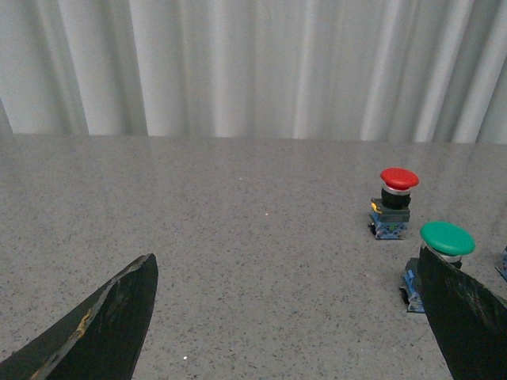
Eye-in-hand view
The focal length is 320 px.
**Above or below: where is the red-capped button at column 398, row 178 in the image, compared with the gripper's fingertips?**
above

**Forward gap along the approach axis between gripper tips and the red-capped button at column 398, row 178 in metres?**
0.215 meters

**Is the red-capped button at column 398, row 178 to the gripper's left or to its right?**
right

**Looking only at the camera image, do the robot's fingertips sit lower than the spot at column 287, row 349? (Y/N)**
N

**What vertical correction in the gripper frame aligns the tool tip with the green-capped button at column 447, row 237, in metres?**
down by 0.085 meters

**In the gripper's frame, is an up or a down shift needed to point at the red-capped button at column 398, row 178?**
down

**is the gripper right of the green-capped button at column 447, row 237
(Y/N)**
N

